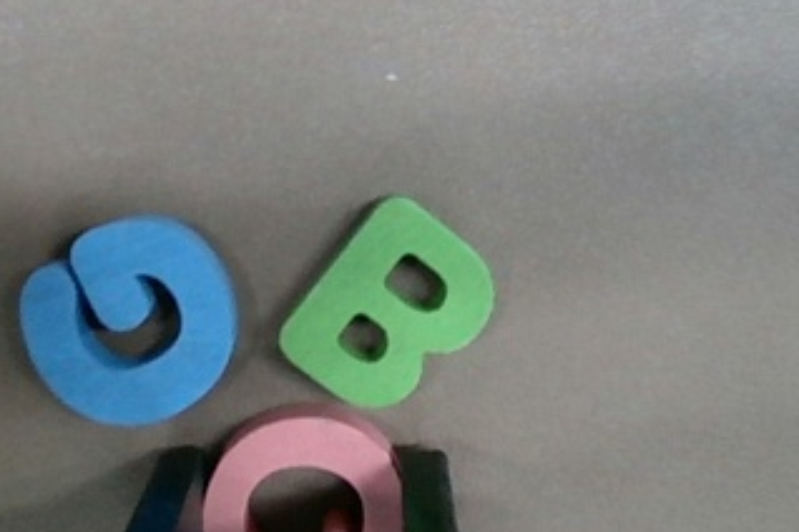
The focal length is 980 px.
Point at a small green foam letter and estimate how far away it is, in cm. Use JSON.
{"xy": [405, 292], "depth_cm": 15.7}
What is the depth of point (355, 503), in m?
0.158
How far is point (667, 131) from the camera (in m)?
0.160
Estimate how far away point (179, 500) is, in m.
0.144
